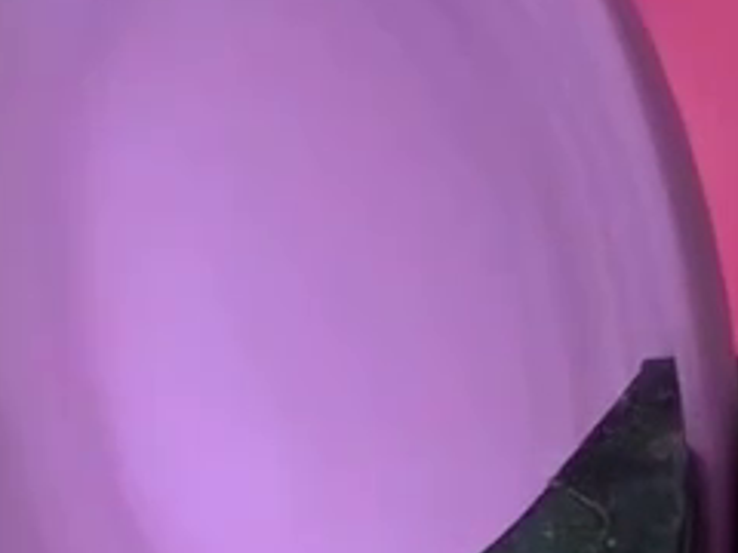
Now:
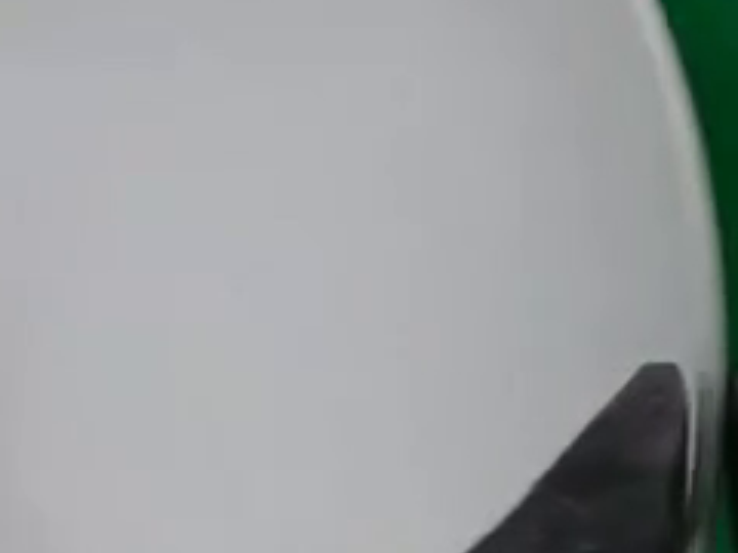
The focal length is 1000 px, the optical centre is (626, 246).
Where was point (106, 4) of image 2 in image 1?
out of view
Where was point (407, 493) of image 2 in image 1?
out of view
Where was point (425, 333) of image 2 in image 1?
out of view
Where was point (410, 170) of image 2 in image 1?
out of view
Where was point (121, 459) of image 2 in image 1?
out of view
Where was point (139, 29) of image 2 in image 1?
out of view
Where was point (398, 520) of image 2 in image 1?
out of view
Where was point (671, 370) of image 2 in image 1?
on the gripper
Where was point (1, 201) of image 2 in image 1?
out of view
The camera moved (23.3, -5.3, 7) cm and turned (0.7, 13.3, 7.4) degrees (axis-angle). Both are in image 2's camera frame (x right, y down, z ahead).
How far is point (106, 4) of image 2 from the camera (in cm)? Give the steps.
In image 1: out of view, so can't triangulate
Estimated depth ≈ 15.7 cm
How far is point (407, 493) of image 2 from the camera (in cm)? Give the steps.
In image 1: out of view, so can't triangulate
Estimated depth ≈ 14.5 cm
